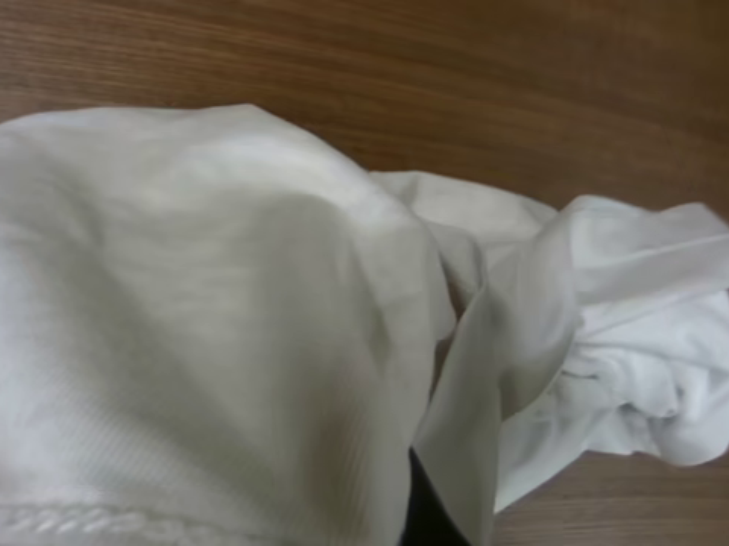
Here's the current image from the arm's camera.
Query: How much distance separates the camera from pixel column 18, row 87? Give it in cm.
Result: It's roughly 20.8 cm from the lens.
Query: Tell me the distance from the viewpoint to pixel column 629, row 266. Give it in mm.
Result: Around 233 mm.
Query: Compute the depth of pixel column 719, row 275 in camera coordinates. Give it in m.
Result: 0.219 m or so.
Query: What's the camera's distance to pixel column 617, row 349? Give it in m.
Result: Around 0.234 m.
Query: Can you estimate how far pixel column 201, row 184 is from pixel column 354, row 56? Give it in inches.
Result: roughly 4.1 in
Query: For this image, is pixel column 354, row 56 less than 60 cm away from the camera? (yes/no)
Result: Yes.
